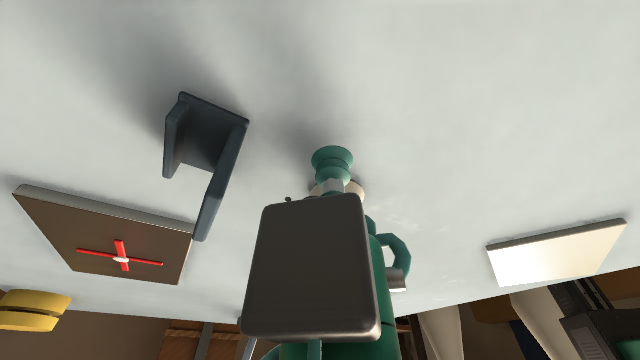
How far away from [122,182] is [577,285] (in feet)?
3.62

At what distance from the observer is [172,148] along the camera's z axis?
13.0cm

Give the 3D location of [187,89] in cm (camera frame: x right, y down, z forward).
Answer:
(-7.4, -5.1, 12.7)

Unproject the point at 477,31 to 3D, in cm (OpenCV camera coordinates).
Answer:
(7.3, -6.8, 10.4)

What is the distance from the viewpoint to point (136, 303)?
54.2 cm

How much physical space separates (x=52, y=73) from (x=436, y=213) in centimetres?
29.2

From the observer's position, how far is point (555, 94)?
127 mm

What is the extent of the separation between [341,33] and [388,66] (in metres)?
0.03

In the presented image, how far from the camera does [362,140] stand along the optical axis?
0.15 metres

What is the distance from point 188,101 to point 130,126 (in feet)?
0.18

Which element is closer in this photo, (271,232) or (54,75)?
(271,232)

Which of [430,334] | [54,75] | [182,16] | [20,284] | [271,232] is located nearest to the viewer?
[271,232]

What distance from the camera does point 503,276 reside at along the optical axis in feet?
1.12

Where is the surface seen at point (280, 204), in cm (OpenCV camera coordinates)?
(-1.2, 0.8, 7.1)

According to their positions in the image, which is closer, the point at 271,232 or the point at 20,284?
the point at 271,232

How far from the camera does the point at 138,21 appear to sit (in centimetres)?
10.2

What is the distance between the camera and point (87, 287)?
439 mm

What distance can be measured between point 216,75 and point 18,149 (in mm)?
171

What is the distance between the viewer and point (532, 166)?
171 millimetres

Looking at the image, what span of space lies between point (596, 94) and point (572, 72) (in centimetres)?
2.7

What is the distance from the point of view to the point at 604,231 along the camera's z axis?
0.23m

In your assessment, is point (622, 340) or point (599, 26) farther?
point (622, 340)

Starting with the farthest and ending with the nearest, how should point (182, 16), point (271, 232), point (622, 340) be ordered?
point (622, 340), point (182, 16), point (271, 232)
